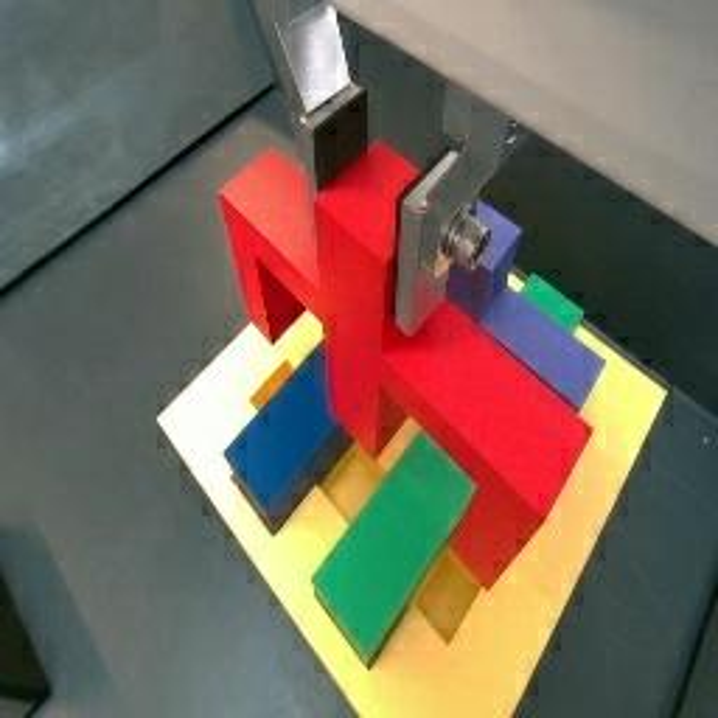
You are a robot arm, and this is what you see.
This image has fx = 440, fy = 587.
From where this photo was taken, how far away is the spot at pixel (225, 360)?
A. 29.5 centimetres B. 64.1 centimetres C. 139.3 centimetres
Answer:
A
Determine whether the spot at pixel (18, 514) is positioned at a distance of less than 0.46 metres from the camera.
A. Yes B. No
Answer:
A
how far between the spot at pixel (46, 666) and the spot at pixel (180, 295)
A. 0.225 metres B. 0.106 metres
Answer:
A
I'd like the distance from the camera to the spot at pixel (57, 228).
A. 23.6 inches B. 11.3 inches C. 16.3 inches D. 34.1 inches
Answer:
C
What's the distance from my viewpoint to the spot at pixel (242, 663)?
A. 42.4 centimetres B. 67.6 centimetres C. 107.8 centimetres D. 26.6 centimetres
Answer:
D
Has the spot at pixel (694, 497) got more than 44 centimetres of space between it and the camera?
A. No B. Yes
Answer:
A
